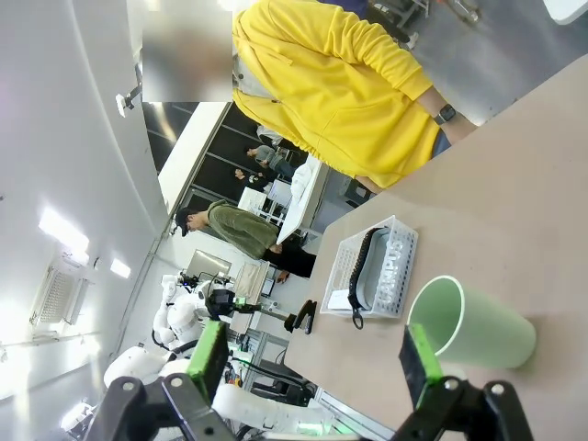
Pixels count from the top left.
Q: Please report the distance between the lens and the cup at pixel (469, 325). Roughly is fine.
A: about 27 cm
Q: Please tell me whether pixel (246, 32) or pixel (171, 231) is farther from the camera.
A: pixel (171, 231)
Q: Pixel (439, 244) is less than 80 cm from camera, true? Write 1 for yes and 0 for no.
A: 1
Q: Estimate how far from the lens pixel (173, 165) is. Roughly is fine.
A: about 552 cm
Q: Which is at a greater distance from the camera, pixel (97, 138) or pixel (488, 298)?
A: pixel (97, 138)
